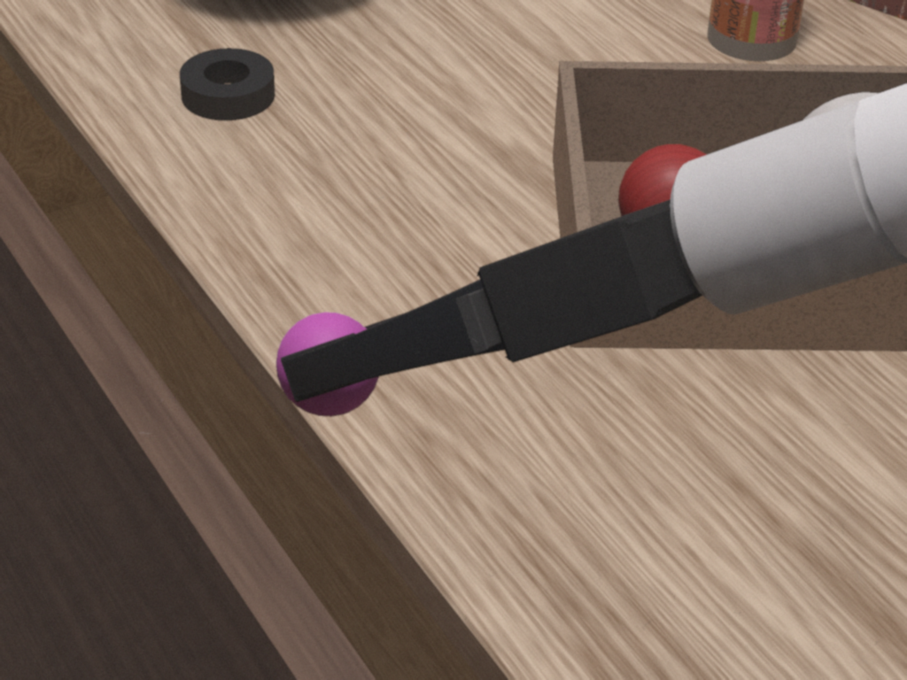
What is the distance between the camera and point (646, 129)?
1.20 meters

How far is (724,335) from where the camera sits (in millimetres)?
1061

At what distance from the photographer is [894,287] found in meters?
1.04

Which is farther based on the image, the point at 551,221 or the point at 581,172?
the point at 551,221

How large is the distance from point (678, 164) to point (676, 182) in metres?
0.52

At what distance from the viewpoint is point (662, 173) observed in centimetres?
109.3

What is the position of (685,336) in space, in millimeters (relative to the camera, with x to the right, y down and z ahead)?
(135, -2, 1061)

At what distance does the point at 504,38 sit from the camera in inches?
52.79

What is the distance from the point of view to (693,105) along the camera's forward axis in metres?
1.19

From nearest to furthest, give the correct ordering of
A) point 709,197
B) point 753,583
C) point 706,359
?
point 709,197 → point 753,583 → point 706,359

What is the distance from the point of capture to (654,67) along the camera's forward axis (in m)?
1.17

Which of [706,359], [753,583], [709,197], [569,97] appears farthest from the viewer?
[569,97]

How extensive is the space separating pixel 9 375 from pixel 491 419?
0.33 m

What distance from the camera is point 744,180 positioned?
1.860ft

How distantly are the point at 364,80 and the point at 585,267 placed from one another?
0.75 m

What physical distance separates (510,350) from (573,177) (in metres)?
0.49

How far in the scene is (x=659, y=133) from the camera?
119.9 centimetres

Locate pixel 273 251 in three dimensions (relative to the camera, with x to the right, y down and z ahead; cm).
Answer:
(-11.3, -5.6, 113.2)

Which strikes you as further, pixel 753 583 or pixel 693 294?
pixel 753 583

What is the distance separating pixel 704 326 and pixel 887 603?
8.36 inches

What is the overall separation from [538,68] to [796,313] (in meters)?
0.34

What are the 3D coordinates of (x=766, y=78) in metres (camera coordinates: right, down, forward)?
(0.202, -0.169, 1.173)
